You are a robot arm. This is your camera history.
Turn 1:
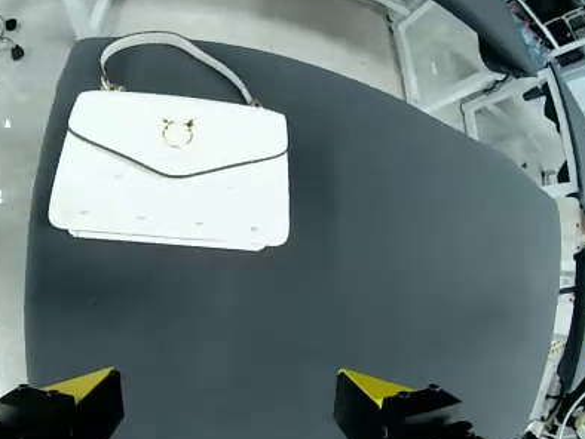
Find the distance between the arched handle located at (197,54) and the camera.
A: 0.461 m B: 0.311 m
B
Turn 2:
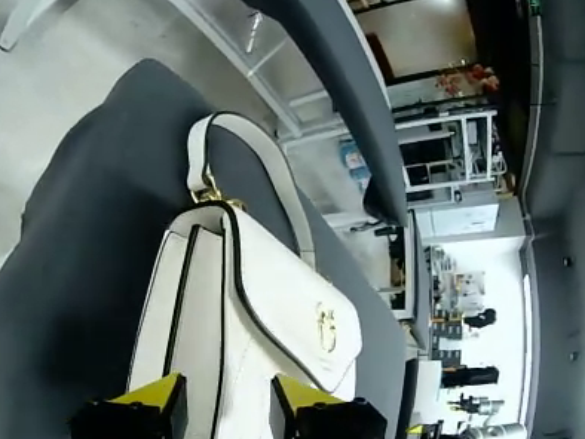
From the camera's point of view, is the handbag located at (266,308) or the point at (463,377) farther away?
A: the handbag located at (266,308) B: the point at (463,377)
B
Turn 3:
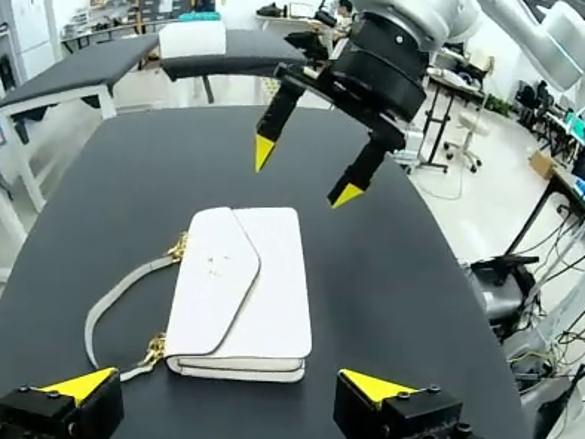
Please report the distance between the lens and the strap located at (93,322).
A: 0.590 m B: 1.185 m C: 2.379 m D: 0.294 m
D
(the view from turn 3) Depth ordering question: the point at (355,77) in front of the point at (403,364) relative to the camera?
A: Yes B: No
A
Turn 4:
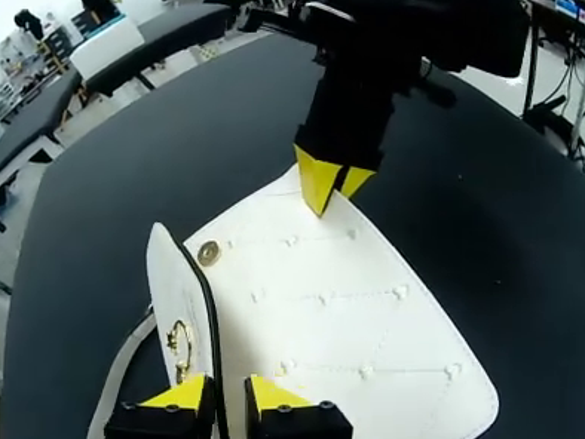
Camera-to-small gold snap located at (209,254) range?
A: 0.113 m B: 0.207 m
B
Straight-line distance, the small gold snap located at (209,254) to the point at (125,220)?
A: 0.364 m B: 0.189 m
B
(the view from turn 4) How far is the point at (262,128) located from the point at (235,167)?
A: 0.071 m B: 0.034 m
A
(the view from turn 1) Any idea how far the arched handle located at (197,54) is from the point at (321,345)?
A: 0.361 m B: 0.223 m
A
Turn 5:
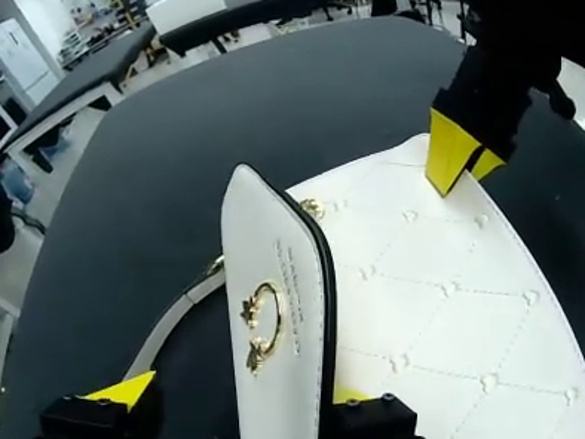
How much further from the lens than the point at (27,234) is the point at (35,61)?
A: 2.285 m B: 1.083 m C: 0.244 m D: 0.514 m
A
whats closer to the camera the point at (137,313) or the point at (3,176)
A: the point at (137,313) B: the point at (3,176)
A
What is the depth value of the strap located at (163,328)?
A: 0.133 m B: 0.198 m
B
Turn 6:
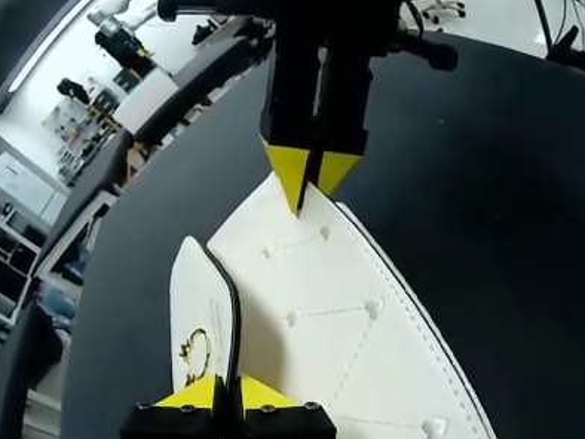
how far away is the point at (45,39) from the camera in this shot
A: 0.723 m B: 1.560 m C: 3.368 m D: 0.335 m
C
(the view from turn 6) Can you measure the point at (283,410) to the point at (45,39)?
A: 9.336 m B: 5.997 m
B
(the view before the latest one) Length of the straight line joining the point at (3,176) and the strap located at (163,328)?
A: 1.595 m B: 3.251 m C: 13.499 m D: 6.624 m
B
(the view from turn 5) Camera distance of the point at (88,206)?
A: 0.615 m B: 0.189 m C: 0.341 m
C
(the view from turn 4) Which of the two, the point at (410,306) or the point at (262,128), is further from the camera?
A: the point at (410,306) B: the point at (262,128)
B
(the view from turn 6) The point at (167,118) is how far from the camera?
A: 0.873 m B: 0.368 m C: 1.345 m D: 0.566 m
C
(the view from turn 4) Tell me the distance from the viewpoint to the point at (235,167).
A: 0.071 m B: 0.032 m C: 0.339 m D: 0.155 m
C
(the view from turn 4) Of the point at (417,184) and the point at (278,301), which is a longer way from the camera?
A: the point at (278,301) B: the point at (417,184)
B
